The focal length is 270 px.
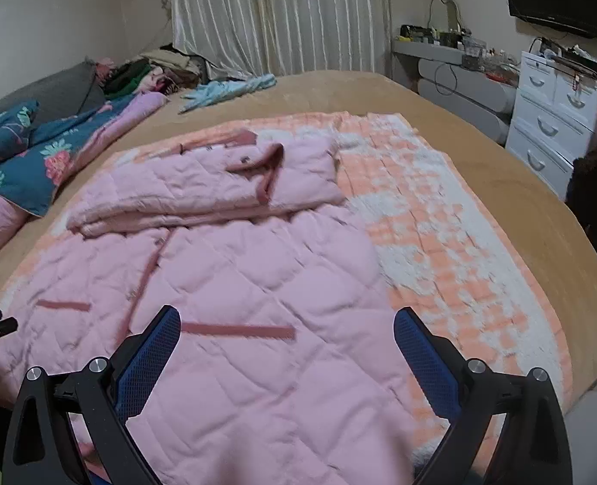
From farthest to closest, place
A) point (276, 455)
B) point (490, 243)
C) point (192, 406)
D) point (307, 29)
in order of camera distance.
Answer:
point (307, 29)
point (490, 243)
point (192, 406)
point (276, 455)

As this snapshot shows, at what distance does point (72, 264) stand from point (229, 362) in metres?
0.330

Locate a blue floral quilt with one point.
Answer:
(14, 160)

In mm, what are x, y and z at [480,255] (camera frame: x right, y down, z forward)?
(240, 18, 290)

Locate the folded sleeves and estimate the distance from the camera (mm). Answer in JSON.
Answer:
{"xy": [212, 186], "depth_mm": 367}

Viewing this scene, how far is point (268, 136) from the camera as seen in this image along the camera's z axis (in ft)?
2.079

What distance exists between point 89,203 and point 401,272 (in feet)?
1.750

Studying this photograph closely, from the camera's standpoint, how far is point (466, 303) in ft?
0.809

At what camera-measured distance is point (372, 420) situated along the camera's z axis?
0.149 meters

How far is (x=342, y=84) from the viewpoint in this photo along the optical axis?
1116mm

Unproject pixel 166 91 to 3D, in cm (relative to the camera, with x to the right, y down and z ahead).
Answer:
(-109.6, -126.0, 174.8)

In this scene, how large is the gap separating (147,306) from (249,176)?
0.785ft

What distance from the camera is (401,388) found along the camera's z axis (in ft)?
0.554

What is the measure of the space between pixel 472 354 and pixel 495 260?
0.479 feet

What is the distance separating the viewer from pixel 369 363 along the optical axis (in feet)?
0.616

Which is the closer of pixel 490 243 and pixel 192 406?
pixel 192 406

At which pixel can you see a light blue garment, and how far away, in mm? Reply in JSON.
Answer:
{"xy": [229, 89], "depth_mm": 1108}

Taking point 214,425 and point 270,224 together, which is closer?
point 214,425

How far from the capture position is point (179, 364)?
19.6 cm

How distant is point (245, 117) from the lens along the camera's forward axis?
0.817 metres
